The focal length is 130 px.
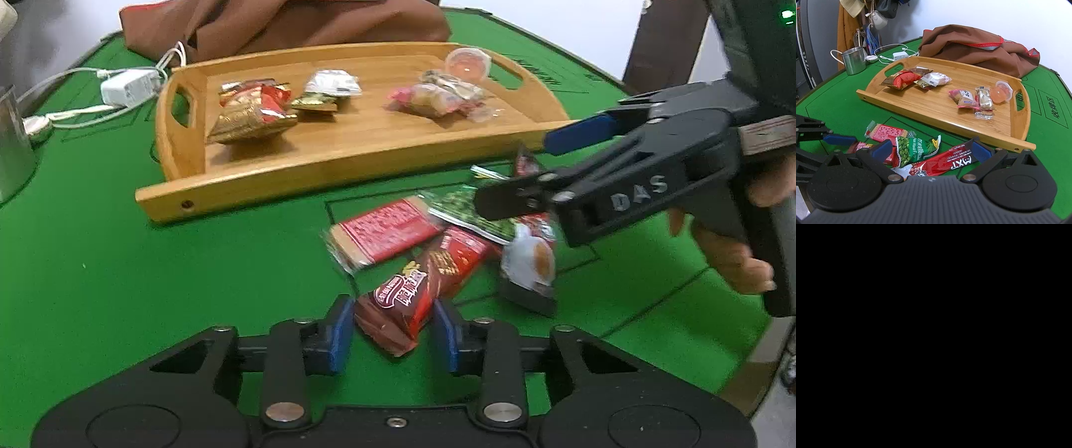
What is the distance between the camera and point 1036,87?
1.127 feet

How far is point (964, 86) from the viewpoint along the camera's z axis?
30.8 centimetres

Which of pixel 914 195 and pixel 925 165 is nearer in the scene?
pixel 914 195

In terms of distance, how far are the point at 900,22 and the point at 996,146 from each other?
1.15 m

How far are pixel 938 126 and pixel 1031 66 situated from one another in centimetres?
55.6

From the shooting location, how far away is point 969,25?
0.69 meters

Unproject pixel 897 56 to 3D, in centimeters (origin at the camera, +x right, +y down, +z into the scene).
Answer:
(-12.9, -19.9, 44.4)

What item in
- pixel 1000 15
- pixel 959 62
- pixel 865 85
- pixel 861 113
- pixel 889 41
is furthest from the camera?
pixel 889 41

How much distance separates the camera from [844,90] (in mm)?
332

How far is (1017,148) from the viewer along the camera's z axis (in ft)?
0.54

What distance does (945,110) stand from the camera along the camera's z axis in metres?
0.24

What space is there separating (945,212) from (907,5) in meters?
1.17

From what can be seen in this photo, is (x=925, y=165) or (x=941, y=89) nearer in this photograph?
(x=925, y=165)

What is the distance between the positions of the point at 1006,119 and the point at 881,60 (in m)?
0.53

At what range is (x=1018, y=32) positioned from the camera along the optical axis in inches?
21.23

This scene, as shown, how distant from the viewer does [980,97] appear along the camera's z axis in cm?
24.2

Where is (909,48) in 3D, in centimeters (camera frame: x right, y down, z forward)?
(-12.4, -33.6, 64.2)

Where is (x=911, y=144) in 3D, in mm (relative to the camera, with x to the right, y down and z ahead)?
(-27, 47, 169)

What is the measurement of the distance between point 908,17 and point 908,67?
0.78m

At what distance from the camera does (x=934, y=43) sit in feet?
1.27

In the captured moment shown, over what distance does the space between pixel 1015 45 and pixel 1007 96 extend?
12.50 inches

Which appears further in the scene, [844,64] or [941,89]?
[844,64]

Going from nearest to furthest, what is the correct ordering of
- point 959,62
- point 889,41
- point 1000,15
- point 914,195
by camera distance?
1. point 914,195
2. point 959,62
3. point 1000,15
4. point 889,41
